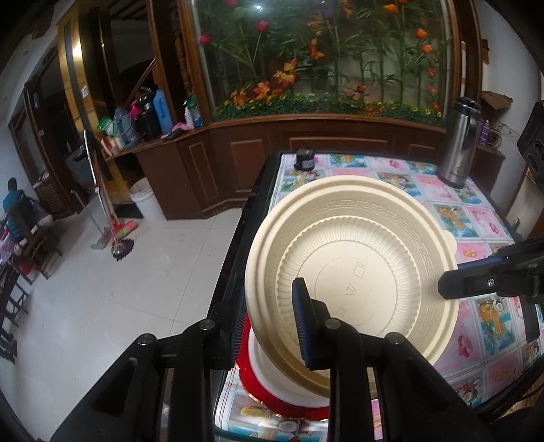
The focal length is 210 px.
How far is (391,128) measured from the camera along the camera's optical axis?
112.3 cm

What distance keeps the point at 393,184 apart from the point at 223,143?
1.197 metres

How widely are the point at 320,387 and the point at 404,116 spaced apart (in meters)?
1.587

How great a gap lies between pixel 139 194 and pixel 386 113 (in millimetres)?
2058

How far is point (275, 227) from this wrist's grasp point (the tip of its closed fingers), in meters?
0.036

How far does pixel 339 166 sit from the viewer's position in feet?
2.058

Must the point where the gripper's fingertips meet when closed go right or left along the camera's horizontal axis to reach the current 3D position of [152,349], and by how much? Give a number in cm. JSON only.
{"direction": "left", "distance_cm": 4.4}

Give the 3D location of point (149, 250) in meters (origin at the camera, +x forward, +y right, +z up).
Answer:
(1.514, -1.007, -0.178)

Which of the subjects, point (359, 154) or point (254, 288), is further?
point (359, 154)

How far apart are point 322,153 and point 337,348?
729 mm

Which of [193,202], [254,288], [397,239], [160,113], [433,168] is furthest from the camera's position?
[193,202]

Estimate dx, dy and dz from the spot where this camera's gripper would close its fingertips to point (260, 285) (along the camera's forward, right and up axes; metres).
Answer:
(-0.018, -0.006, 0.004)

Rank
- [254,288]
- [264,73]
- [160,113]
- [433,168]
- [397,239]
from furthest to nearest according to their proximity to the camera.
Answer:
[160,113]
[264,73]
[433,168]
[397,239]
[254,288]

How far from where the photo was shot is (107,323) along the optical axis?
1.036m

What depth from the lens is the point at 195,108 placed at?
1216mm

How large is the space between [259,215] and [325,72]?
45.46 inches

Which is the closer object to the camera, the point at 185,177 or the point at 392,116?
the point at 392,116

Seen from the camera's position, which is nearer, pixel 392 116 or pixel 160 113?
pixel 392 116

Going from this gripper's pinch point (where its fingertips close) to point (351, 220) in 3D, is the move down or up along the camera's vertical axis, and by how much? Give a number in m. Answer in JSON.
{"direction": "up", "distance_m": 0.041}

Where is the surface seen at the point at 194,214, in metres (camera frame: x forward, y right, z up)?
(1.678, -0.645, 0.125)

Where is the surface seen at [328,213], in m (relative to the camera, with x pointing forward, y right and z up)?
(0.154, 0.043, 0.012)

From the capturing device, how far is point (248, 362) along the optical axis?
224 millimetres

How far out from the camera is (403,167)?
1.964ft

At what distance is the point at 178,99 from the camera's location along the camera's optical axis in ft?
3.939

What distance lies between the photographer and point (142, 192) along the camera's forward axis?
157.3 cm

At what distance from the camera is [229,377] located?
0.797 feet

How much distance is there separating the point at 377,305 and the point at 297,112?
1.349 metres
